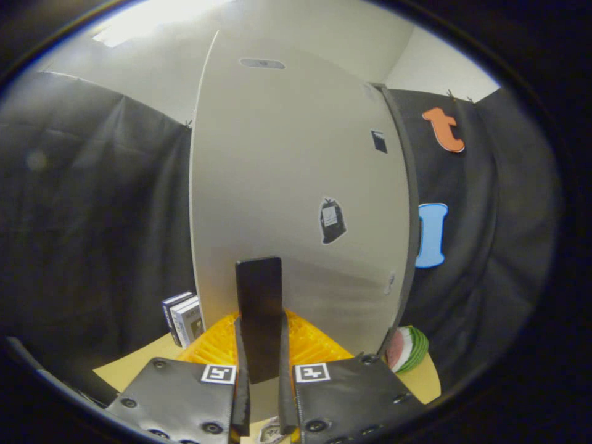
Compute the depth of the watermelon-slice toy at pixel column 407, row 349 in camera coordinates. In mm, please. around 472 mm
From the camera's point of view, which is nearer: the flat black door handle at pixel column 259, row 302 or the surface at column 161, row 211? the flat black door handle at pixel column 259, row 302
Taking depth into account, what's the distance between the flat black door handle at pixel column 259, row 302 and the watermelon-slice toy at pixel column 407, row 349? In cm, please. around 69.0 cm
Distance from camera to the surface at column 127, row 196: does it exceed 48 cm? yes
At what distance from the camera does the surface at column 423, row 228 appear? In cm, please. around 71.5 cm
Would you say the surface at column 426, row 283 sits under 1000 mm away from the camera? yes
